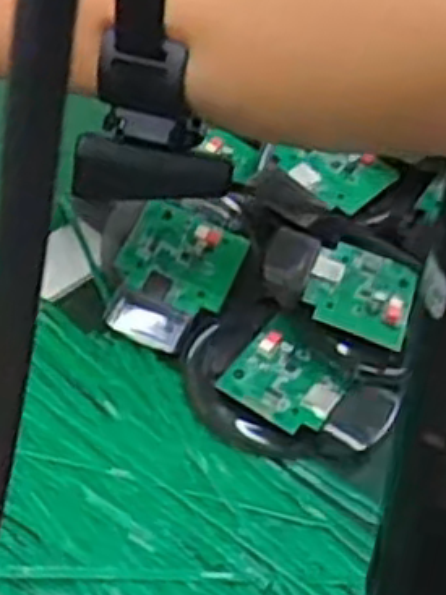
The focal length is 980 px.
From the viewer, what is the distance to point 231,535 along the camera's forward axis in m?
0.44

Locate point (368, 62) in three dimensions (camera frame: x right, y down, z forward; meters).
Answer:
(0.055, -0.089, 0.369)

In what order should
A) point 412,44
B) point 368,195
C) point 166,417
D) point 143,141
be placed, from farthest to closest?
point 368,195, point 166,417, point 143,141, point 412,44

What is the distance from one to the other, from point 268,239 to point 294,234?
0.01m

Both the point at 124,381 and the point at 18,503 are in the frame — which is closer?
the point at 18,503

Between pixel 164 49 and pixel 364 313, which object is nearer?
pixel 164 49

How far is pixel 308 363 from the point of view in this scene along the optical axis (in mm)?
492

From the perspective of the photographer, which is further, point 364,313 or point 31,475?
point 364,313

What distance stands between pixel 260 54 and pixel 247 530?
20.7cm

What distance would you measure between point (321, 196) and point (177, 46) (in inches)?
7.31

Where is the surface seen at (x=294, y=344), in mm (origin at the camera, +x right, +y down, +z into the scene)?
(35, 23, 494)

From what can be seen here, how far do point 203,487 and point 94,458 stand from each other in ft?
0.17

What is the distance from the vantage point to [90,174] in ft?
1.41

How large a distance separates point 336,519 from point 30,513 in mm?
137

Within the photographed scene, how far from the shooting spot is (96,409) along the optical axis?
1.581 feet

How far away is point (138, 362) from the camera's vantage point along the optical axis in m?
0.50

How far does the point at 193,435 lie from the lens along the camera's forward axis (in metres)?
0.47

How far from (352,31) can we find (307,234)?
173 mm

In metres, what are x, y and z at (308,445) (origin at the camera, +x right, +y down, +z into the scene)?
(0.040, 0.069, 0.470)

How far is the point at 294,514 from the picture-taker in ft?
1.47

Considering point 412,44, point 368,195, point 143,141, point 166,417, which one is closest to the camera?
point 412,44

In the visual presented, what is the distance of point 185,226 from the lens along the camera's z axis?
0.53 m

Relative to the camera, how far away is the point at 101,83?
0.40 meters
